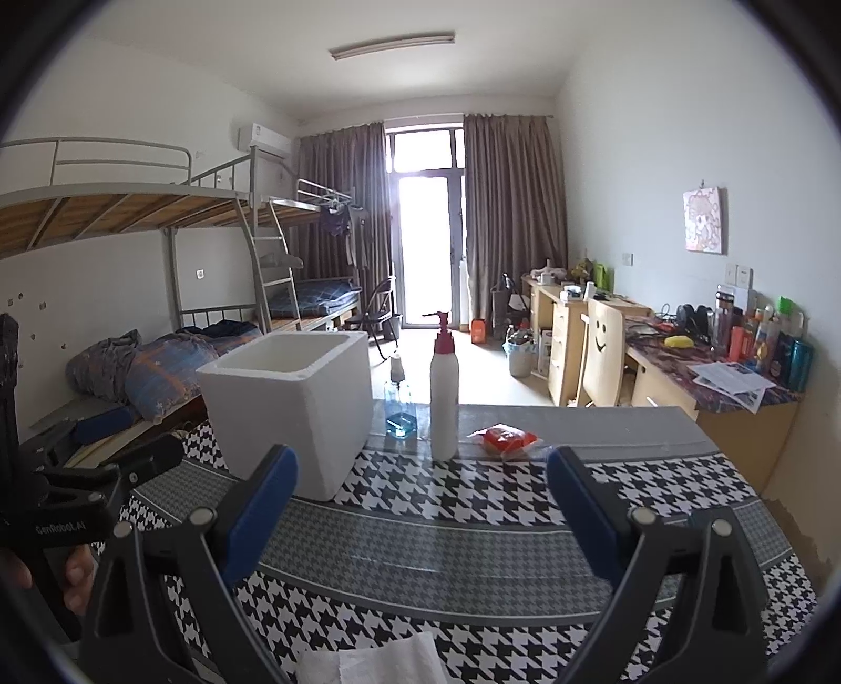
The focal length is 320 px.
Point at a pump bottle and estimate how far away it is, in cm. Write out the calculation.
Location: (444, 400)
Edge pixels: (444, 312), (444, 461)
Apparent span = 461 - 312 = 149 px
True span ≈ 19.4 cm
Depth = focal length × true span / apparent span = 320 × 19.4 / 149 = 41.7 cm
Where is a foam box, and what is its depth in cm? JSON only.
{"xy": [295, 400], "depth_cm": 29.5}
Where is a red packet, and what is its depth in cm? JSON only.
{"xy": [505, 440], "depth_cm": 42.0}
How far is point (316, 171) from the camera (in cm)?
352.4
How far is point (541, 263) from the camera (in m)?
3.490
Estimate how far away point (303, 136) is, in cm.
339.4
